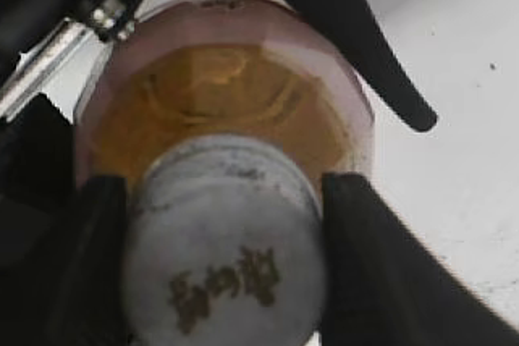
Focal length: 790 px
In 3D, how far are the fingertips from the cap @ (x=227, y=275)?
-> 17 millimeters
